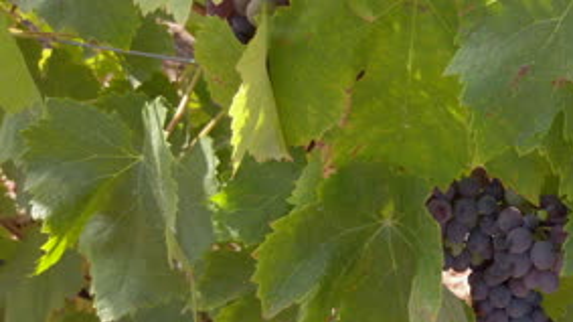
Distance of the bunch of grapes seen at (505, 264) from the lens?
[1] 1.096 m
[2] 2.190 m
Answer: 1
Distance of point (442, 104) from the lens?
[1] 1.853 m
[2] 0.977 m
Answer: 2
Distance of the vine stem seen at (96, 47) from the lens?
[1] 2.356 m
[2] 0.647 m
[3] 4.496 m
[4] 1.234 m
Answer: 4
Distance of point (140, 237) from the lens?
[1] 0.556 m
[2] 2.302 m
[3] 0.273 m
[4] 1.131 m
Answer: 4
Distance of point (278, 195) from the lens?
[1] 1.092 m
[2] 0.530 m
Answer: 1
